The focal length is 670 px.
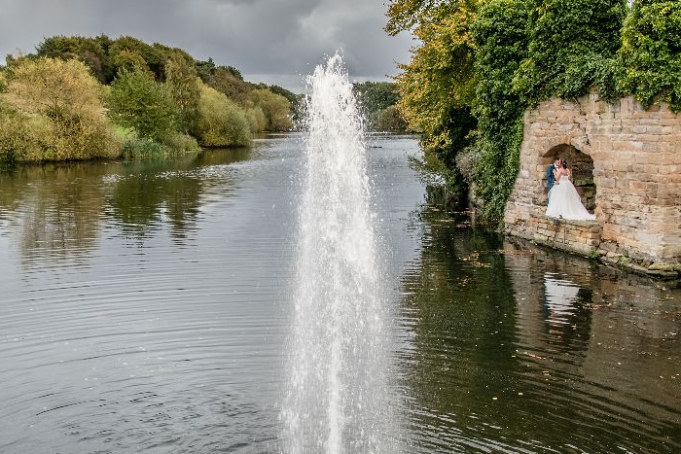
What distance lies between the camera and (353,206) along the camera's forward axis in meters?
24.1

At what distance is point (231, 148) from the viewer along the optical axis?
74610mm

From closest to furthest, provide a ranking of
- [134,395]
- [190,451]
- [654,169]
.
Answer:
[190,451] < [134,395] < [654,169]

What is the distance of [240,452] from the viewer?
23.4 ft

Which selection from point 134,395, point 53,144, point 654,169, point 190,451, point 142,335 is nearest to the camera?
point 190,451

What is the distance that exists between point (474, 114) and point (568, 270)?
730 centimetres

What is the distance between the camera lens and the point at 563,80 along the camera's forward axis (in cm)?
1728

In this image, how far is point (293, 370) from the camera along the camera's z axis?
9.35 metres

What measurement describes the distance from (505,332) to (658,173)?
6442 millimetres

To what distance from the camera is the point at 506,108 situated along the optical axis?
19.9m

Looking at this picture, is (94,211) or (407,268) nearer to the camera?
(407,268)

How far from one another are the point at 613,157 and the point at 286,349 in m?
10.0

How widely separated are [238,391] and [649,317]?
7522 mm

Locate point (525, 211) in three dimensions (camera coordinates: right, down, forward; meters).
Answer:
(5.30, -0.47, 19.70)

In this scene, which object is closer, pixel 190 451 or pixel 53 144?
pixel 190 451

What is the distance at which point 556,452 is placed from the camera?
7.25m

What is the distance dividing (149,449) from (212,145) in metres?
70.5

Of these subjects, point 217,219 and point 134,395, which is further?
point 217,219

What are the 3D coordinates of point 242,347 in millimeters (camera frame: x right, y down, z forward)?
(-1482, 1806, 10162)

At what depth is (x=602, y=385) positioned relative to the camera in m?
9.02

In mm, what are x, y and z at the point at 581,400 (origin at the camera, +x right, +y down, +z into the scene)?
(2923, 2100, 8547)

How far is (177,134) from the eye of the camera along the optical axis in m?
62.6

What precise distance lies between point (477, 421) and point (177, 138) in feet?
187
